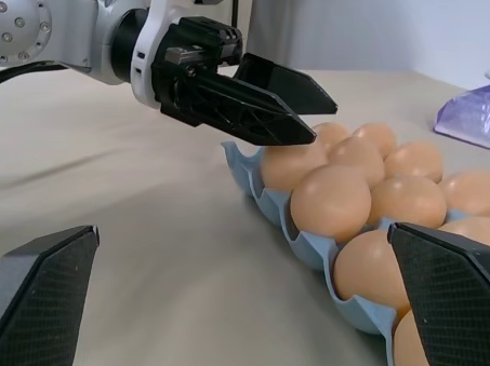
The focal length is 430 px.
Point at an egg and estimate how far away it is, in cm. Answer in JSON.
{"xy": [330, 201], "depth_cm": 21.7}
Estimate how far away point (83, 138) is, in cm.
38.2
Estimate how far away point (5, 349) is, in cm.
6.1
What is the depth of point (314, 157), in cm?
26.2
